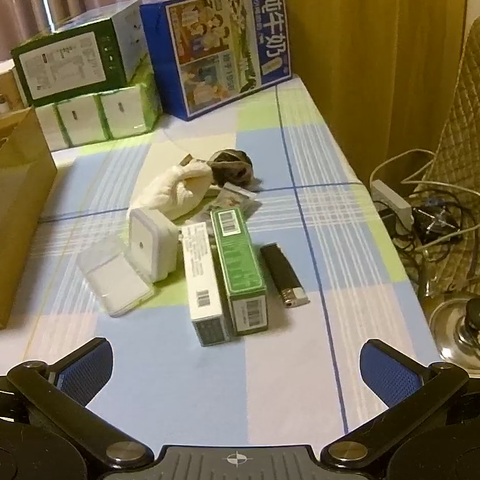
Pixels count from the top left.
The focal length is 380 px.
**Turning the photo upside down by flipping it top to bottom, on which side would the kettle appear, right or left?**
right

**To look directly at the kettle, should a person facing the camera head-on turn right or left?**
left

